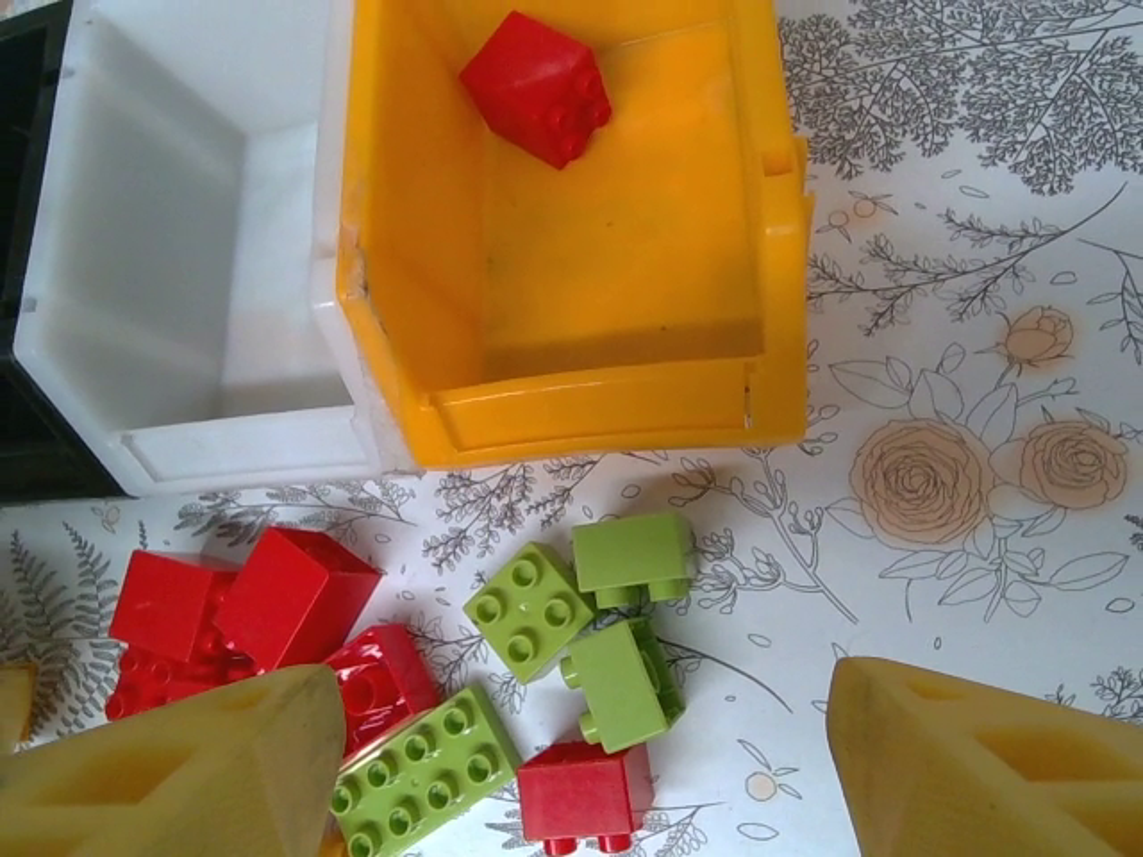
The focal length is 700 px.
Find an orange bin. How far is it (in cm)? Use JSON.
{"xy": [604, 304], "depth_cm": 24.8}
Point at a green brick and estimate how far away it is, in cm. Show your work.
Position in the image: (454, 757)
Endpoints: (343, 829), (501, 724)
Size in pixels = √((501 - 343)² + (829 - 724)²) = 190 px
Physical size ≈ 6.4 cm
Depth = focal length × physical size / size in pixels = 700 × 6.4 / 190 = 23.6 cm
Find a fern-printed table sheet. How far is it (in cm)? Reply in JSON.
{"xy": [951, 525], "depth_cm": 20.6}
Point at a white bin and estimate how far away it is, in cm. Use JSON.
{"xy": [184, 331], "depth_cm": 27.4}
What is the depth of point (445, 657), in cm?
24.1
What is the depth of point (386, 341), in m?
0.195
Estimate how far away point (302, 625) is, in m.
0.226
